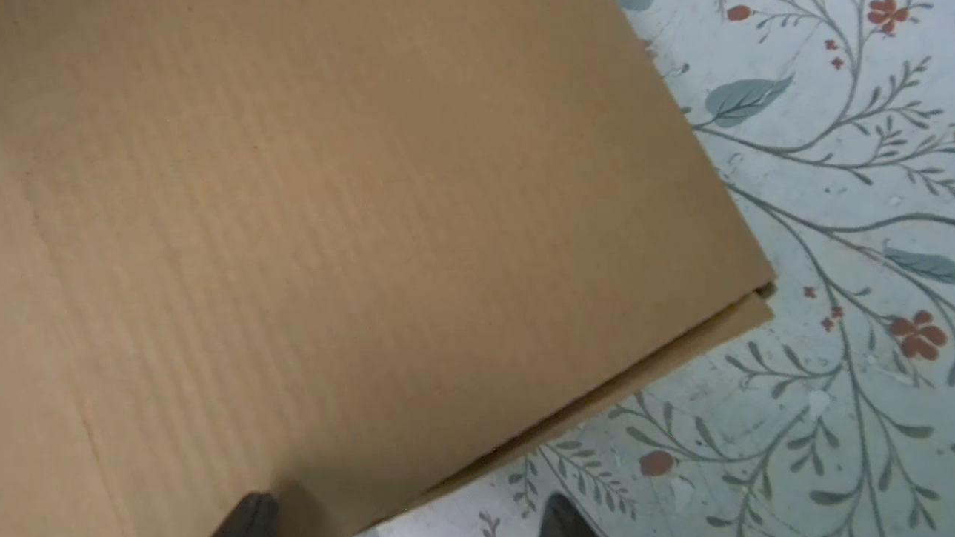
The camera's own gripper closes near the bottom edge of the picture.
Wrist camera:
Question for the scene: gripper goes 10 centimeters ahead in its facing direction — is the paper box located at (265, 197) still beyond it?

No

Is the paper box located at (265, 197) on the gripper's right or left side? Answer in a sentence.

Measured against the claw, the paper box located at (265, 197) lies left.

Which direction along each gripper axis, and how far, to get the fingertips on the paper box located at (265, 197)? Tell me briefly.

Go 3.0 centimeters left, 4.3 centimeters up and 4.5 centimeters forward.

